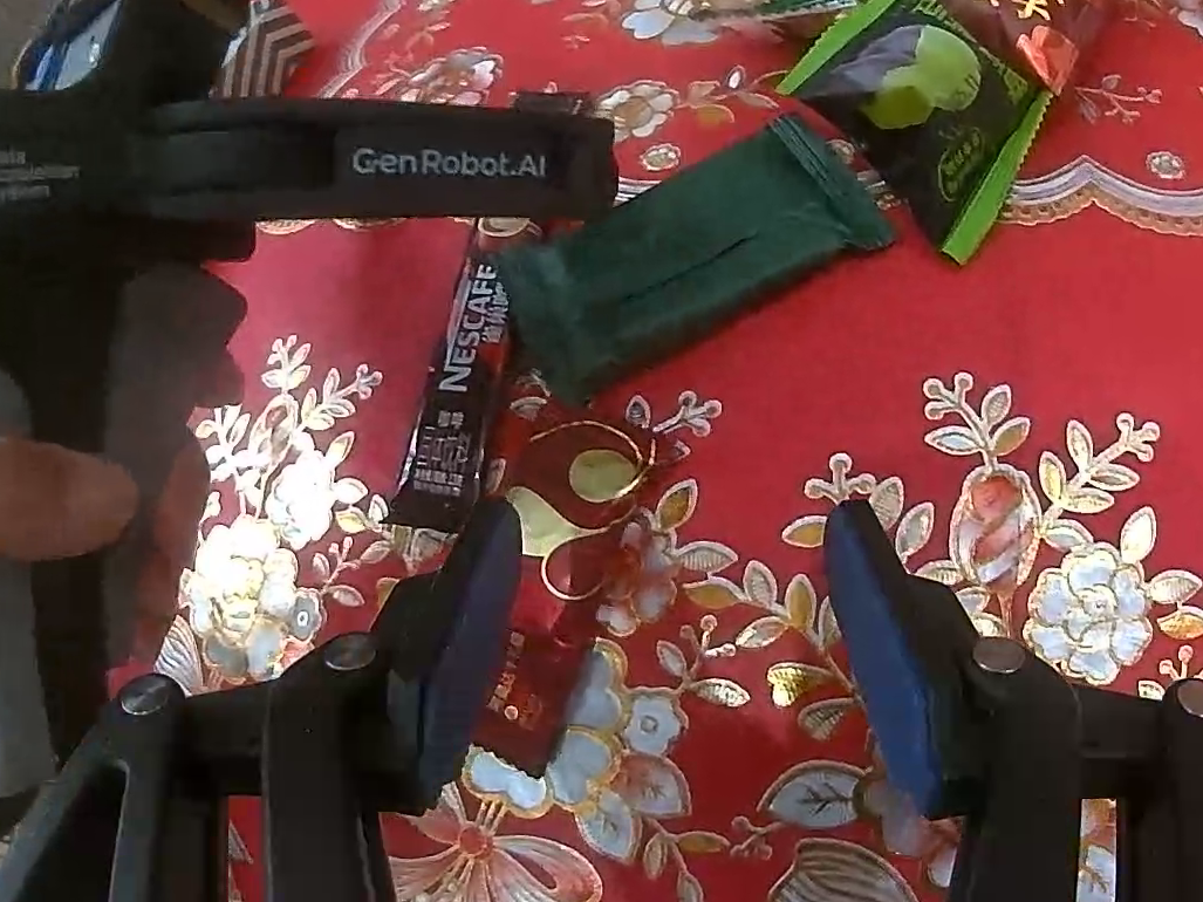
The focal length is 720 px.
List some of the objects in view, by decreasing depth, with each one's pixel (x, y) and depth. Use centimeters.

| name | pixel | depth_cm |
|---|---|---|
| dark green snack packet | [606, 299] | 18.2 |
| red brown snack packet | [575, 482] | 16.9 |

